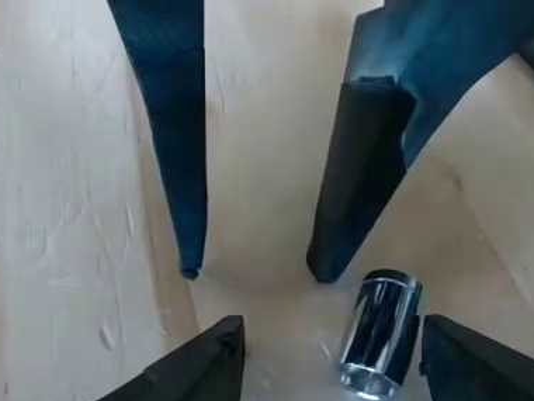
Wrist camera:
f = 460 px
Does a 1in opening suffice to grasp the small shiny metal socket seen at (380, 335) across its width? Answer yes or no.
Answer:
Yes.
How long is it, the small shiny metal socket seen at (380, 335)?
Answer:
1.2in.
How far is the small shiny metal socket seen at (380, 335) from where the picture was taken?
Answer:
4.1in.
